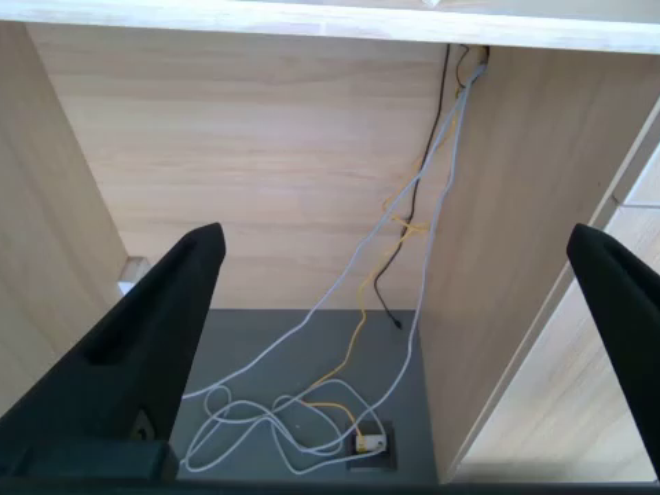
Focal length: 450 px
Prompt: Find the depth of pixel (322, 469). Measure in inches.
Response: 38.9 in

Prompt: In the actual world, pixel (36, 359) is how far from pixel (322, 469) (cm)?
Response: 58.1 cm

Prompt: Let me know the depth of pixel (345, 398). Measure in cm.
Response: 108.4 cm

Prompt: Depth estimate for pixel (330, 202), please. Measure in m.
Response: 1.002 m

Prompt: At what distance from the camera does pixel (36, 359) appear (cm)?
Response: 81.5 cm

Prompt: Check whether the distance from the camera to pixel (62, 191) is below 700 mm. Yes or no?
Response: no

